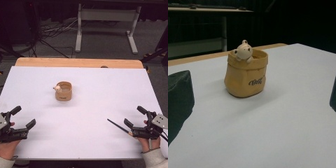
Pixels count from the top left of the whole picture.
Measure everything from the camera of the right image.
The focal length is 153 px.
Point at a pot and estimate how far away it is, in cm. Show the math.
Location: (246, 74)
Edges: (242, 97), (250, 45)
Size in the image = √((250 − 242)² + (97 − 45)²) = 53 px
Physical size ≈ 9.8 cm
Distance from the camera = focal length × physical size ÷ size in the image = 153 × 9.8 ÷ 53 = 28.3 cm
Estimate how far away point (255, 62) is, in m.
0.27
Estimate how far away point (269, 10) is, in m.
1.46
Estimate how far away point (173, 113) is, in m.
0.07
